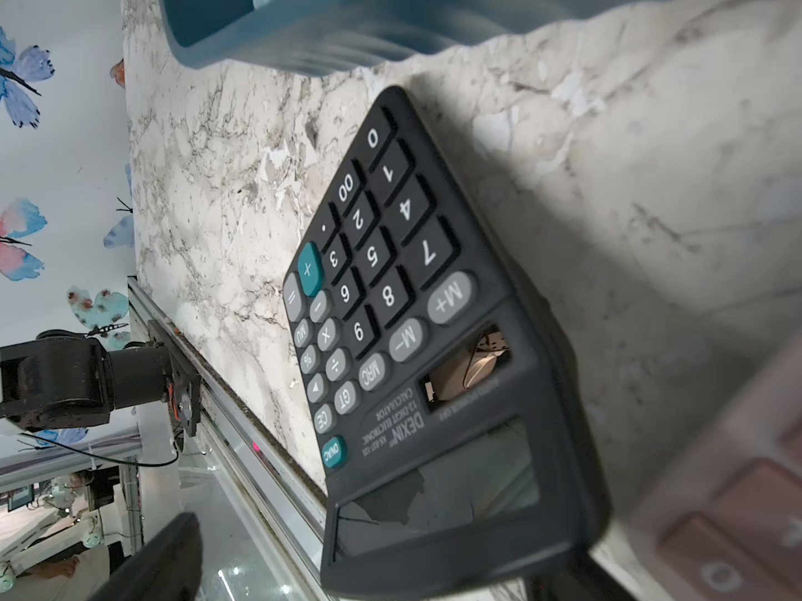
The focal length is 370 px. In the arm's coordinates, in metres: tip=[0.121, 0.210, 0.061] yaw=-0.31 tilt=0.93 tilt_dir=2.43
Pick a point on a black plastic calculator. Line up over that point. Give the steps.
Black plastic calculator: at (469, 495)
Going straight down, the gripper lands at: (413, 502)
Offset right in the picture: about 0.019 m
Offset up in the picture: about 0.010 m
Picture right, in the arm's axes = (cos(yaw), sin(yaw)) = (cos(-0.31), sin(-0.31)) = (0.952, -0.305)
Picture up, in the arm's axes = (-sin(yaw), cos(yaw)) = (0.305, 0.952)
Move = offset right * picture right + offset up * picture up = 0.019 * (0.952, -0.305) + 0.010 * (0.305, 0.952) = (0.021, 0.004) m
New position = tip + move = (0.121, 0.210) + (0.021, 0.004) = (0.142, 0.214) m
Length of the move = sqrt(0.021^2 + 0.004^2) = 0.021 m
Lined up already (within 0.02 m)? 0.021 >= 0.02, so no
